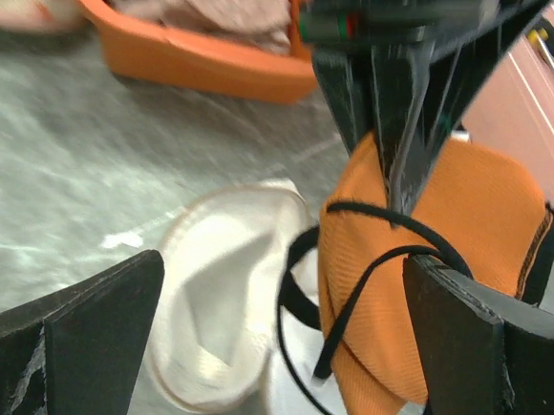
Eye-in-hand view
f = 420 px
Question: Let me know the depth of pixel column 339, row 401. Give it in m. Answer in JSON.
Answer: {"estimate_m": 0.404}

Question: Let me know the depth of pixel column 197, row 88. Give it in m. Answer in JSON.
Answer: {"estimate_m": 0.453}

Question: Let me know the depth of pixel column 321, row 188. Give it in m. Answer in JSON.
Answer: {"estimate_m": 0.494}

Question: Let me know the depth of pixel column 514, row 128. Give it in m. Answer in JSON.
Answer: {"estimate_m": 0.393}

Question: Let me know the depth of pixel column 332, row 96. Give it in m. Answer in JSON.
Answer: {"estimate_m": 0.172}

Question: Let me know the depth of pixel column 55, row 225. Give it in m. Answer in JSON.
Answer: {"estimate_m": 0.356}

